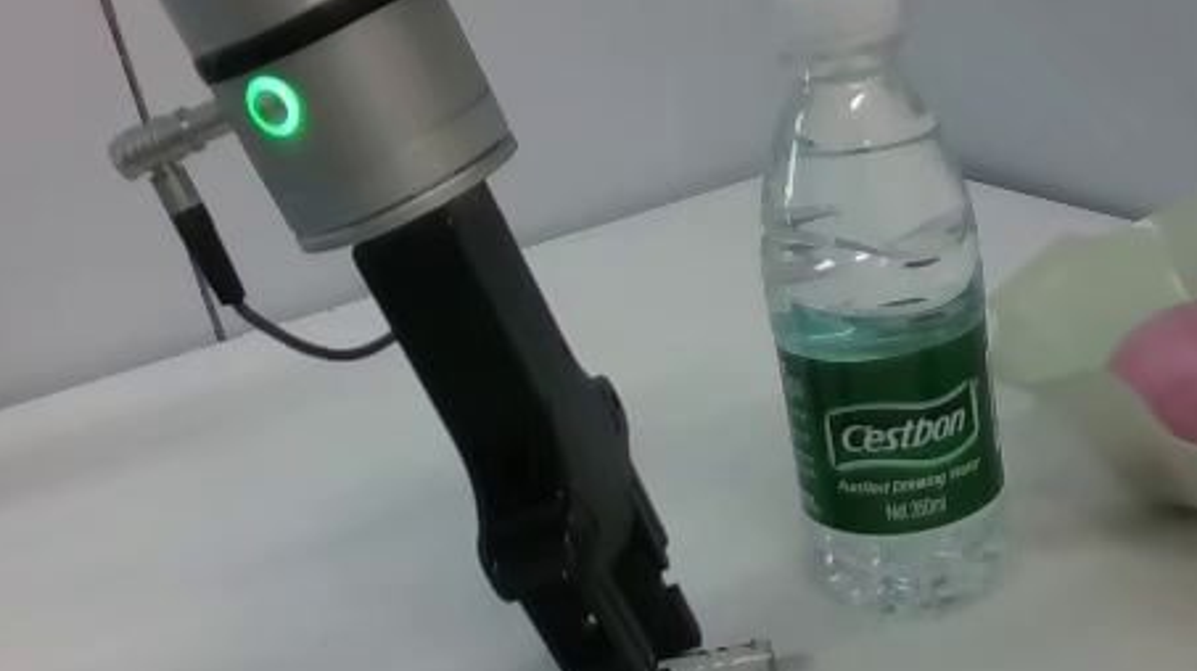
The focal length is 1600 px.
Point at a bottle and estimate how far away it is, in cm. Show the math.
Position in the image: (873, 265)
Edge pixels: (770, 303), (982, 273)
Size in the image = √((982 - 770)² + (303 - 273)²) = 214 px
Physical size ≈ 5.8 cm
Depth = focal length · physical size / size in the image = 1600 · 5.8 / 214 = 43.4 cm
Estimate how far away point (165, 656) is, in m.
0.524
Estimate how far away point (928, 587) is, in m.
0.456
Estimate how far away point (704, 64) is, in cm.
91.2
